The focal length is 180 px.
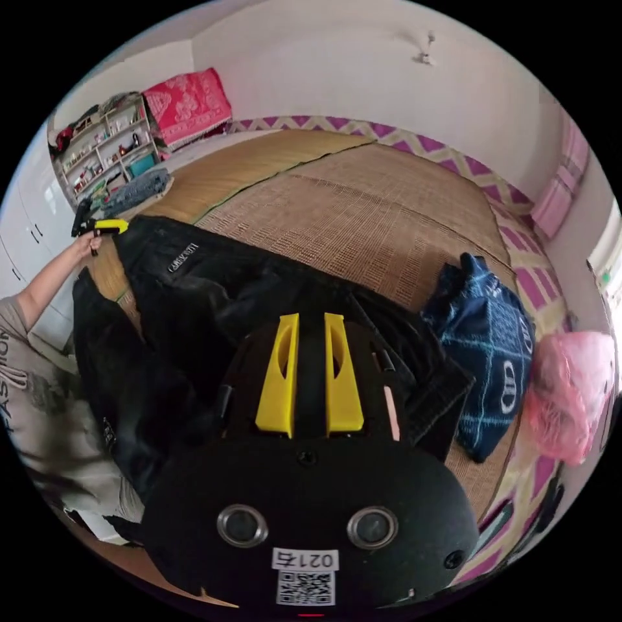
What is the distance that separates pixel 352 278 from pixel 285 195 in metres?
0.432

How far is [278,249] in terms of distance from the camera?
0.425m

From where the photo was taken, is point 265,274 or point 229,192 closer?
point 265,274

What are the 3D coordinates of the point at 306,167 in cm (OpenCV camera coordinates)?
(-3.8, -71.9, 71.7)

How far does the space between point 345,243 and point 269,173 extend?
582mm

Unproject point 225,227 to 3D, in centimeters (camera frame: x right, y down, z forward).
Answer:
(-26.2, -26.8, 47.5)

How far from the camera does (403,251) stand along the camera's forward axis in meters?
0.436

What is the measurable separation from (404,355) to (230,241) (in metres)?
0.472

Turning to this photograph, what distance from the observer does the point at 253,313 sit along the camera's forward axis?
31.8 cm

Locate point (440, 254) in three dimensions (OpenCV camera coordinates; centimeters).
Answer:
(36.6, -18.0, 44.1)

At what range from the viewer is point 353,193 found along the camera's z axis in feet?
1.923

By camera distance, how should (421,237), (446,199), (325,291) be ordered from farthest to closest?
(446,199) > (421,237) > (325,291)

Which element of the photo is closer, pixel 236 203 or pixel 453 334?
pixel 453 334

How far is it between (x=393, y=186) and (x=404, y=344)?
75.3 centimetres

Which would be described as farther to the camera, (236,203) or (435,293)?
(236,203)

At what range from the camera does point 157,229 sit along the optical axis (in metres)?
0.474

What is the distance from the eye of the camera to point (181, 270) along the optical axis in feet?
1.249

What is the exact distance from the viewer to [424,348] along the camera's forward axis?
0.261 metres

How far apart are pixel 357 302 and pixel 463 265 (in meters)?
0.288

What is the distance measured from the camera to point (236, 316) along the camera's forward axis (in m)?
0.314

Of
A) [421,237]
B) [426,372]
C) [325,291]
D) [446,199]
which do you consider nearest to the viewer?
[426,372]

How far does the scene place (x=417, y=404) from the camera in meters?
0.234

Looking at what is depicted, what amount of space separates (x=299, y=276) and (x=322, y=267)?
0.064 meters
